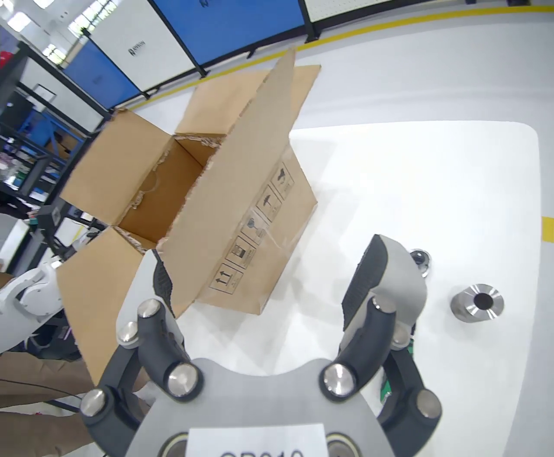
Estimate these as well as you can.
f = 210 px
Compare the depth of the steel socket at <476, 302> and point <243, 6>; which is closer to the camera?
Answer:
the steel socket at <476, 302>
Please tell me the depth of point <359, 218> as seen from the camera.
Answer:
0.351 meters
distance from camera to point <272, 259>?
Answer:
0.338 meters
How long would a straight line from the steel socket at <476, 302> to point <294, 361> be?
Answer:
0.245 meters
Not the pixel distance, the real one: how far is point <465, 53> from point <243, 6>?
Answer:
1.926 meters
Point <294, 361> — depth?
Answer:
0.316 meters
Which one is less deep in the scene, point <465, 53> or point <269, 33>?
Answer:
point <465, 53>
